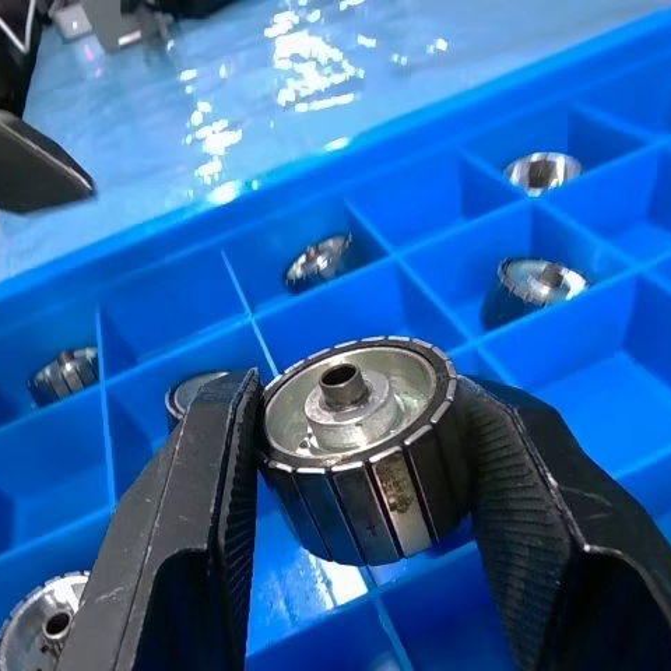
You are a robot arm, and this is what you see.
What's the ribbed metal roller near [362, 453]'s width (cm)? 3
